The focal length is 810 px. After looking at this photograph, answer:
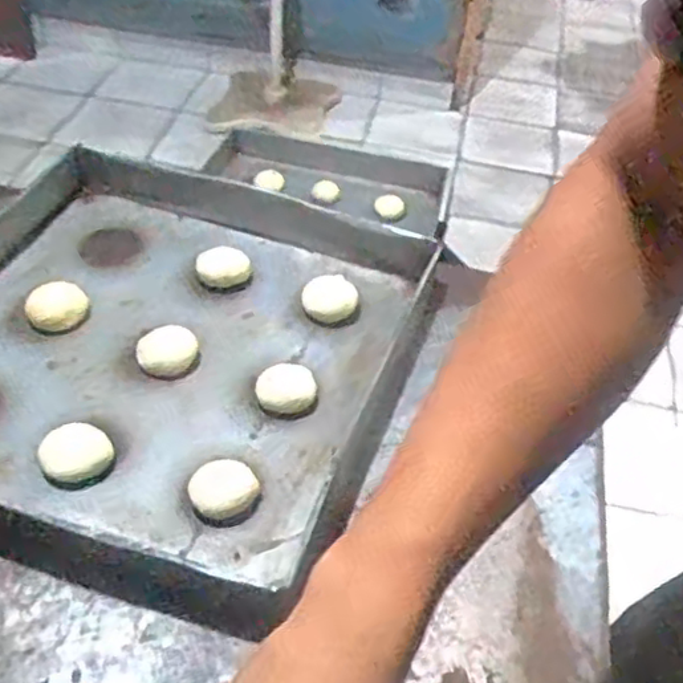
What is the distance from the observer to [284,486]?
28.09 inches

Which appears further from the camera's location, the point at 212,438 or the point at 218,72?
the point at 218,72

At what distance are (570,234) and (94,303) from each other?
0.60m

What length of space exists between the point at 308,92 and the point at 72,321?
6.276 feet

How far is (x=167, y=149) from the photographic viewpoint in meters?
2.46

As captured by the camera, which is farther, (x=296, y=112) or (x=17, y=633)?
(x=296, y=112)

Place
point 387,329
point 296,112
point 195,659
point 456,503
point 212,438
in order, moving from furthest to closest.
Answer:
point 296,112
point 387,329
point 212,438
point 195,659
point 456,503

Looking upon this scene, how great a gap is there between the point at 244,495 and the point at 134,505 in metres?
0.09

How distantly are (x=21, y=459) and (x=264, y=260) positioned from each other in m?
0.34

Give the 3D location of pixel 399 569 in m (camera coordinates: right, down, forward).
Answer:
(0.026, 0.100, 0.351)

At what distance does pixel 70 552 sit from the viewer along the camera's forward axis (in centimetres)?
62.1

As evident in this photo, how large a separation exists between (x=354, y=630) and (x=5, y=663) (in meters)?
0.36

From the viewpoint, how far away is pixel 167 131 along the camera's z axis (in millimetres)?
2378

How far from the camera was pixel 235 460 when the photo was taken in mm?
718

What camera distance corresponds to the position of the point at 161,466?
28.28 inches

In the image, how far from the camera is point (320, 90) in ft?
8.55

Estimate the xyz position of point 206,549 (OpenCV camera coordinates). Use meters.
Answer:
(-0.110, 0.169, 0.655)

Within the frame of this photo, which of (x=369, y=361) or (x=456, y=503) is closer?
(x=456, y=503)

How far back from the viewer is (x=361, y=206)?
156.9 centimetres

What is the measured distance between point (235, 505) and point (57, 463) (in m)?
0.16

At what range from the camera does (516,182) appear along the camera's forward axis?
247.2 centimetres

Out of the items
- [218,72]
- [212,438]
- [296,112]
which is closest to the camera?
[212,438]

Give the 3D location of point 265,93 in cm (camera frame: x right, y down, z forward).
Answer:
(-23.9, -78.4, 256.6)
